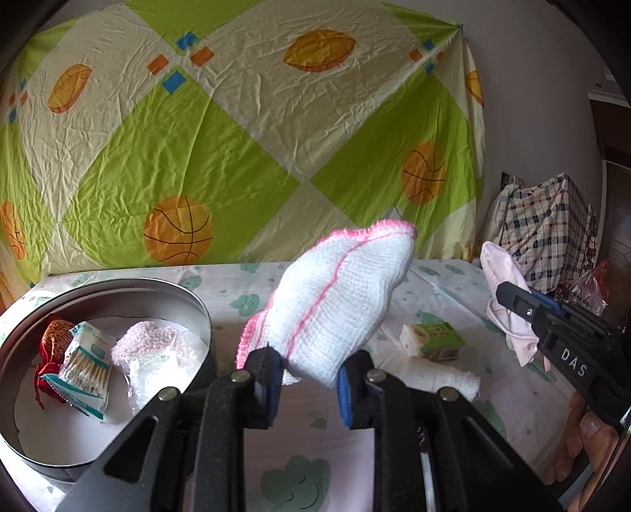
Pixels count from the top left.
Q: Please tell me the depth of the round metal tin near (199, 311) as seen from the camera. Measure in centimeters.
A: It's roughly 22.0 cm from the lens.
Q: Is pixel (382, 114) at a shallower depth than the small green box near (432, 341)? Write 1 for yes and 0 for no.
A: 0
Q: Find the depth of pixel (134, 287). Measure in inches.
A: 9.7 in from the camera.
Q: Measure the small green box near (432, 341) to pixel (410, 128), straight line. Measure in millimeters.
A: approx 461 mm
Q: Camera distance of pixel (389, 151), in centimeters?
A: It's 45.9 cm away.
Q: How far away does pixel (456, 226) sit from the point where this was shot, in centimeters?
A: About 54.2 cm.
